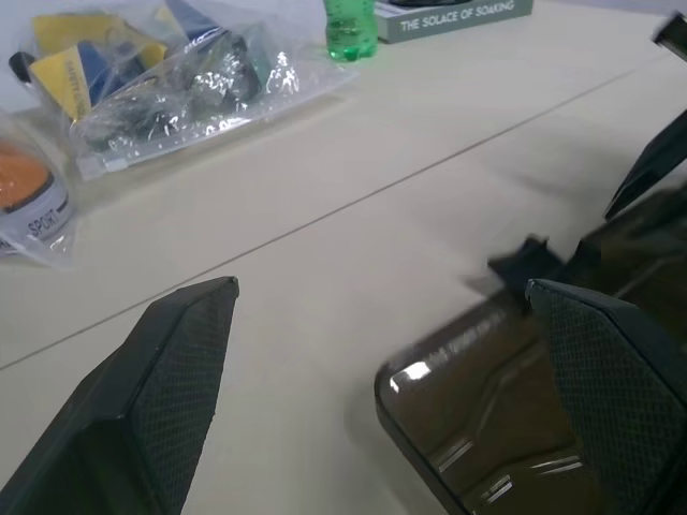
Give me the range from the camera to the spot at column 183, row 191.
Approx. 29.7 cm
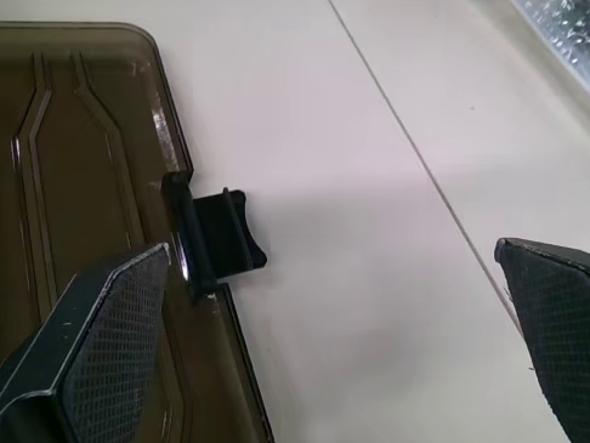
Give me the range from the camera to the spot at column 100, row 44.
Approx. 21.1 cm
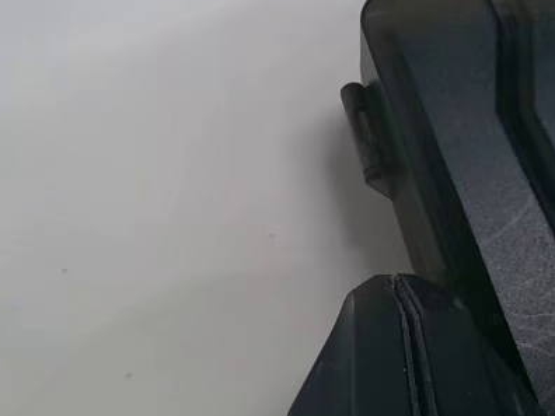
Give me the range from the camera to the spot at column 477, row 104.
Approx. 10.2 cm
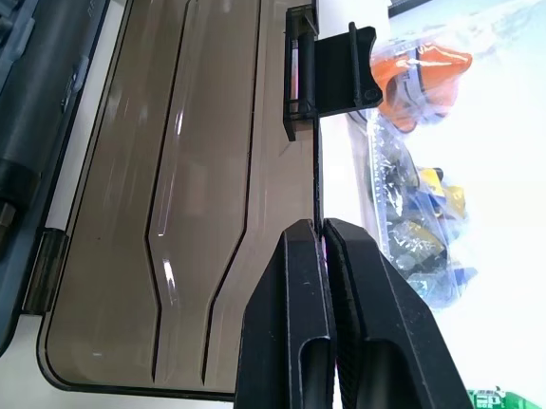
Give me the range from the camera to the spot at column 388, row 153.
Approx. 40.7 cm
